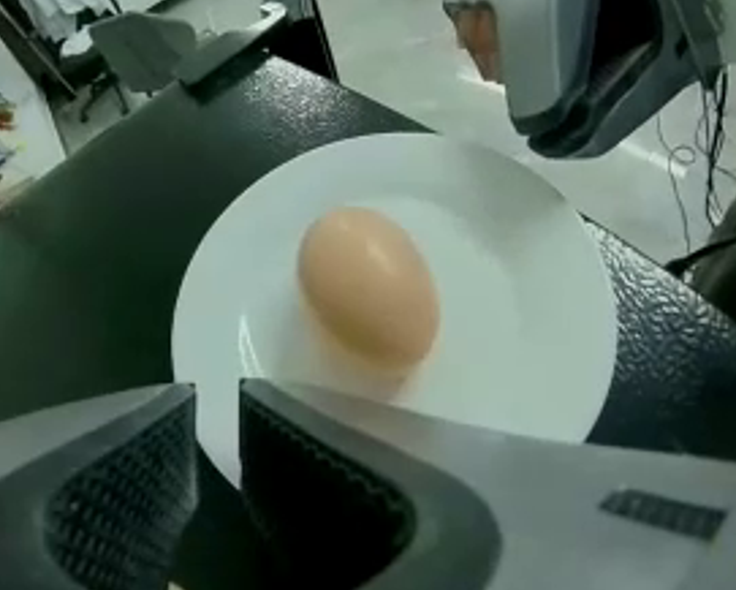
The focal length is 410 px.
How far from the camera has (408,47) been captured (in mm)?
2028

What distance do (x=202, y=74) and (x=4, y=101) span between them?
2.501 metres

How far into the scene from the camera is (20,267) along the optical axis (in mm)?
192

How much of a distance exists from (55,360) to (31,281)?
0.202ft

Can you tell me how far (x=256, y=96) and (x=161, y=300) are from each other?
14.6 cm

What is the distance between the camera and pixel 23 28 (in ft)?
5.777

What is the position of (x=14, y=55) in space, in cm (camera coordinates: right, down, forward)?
(-246.0, -164.6, 185.1)

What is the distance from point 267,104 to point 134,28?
140.8cm

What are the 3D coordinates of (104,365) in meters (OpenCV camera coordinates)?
(-0.117, 0.039, 0.166)

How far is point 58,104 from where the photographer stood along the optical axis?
230.5 cm

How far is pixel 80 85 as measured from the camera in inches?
90.14

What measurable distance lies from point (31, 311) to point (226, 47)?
0.231 metres

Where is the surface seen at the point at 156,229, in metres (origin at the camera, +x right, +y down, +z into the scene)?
(-0.111, -0.031, 0.196)

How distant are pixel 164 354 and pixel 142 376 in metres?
0.014

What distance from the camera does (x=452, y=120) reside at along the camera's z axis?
1747mm

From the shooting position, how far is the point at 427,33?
2.063 m

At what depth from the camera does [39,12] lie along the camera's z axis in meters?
1.642

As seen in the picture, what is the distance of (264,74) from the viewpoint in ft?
0.801

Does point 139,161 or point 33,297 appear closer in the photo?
point 33,297
